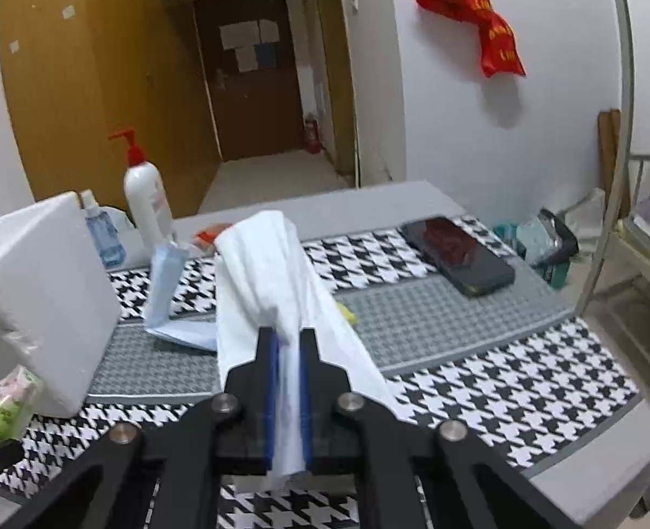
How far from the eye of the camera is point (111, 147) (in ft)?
3.946

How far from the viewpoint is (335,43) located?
2.278 m

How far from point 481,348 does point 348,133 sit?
2.717m

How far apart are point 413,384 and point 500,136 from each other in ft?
4.912

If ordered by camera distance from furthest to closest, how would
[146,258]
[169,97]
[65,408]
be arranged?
[169,97] → [146,258] → [65,408]

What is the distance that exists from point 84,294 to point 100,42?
1.474 metres

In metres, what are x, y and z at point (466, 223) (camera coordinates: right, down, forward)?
(0.211, -0.059, 0.460)

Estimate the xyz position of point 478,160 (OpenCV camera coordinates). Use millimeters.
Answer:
(732, -471, 1390)

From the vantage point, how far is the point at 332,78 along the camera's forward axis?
2.468 m

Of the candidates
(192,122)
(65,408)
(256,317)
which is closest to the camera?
(256,317)

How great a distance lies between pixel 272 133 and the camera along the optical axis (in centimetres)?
367.0

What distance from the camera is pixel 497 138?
1.341 metres

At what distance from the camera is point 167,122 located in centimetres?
197.0

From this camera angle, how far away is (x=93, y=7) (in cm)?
87.2

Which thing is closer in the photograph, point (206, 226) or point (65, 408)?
point (65, 408)

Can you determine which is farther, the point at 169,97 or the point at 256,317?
the point at 169,97

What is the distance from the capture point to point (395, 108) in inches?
51.89

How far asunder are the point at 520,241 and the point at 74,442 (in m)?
1.752

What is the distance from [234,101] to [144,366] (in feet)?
12.378

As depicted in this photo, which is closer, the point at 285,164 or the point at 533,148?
the point at 533,148

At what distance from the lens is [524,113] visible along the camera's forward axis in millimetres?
1287

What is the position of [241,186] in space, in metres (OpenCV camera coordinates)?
(-0.766, -0.723, 2.973)

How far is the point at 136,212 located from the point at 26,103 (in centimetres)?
146.5
